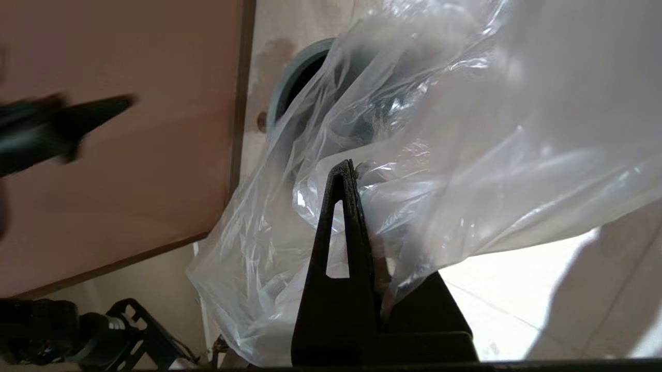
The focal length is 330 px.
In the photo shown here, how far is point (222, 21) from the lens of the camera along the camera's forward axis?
81.2cm

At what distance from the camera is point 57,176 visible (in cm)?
66.8

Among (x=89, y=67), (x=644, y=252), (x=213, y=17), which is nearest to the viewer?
(x=644, y=252)

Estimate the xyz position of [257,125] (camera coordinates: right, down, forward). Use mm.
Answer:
(-204, -175, 948)

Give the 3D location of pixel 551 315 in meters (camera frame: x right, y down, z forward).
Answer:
(0.395, 0.228, 0.590)

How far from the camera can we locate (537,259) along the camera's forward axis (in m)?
0.588

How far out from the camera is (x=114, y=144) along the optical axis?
72.9cm

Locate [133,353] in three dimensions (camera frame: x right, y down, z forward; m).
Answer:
(-0.381, 0.323, 0.653)

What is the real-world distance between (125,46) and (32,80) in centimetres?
16.9

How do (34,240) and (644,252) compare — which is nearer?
(644,252)

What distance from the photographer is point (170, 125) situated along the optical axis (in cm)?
81.0

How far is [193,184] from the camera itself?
3.033 feet

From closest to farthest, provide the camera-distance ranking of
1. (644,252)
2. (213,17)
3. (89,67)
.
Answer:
(644,252) < (89,67) < (213,17)

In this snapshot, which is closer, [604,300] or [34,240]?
[604,300]

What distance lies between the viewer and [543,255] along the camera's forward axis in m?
0.581

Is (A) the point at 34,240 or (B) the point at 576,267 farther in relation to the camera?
(A) the point at 34,240

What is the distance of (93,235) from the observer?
773 millimetres

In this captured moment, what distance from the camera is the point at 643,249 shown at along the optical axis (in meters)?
0.495

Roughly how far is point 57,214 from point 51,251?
0.283 ft

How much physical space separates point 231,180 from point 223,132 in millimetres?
159

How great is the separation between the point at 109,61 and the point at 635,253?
977 mm

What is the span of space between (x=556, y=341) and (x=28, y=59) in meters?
1.039

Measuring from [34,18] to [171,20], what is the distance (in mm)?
236
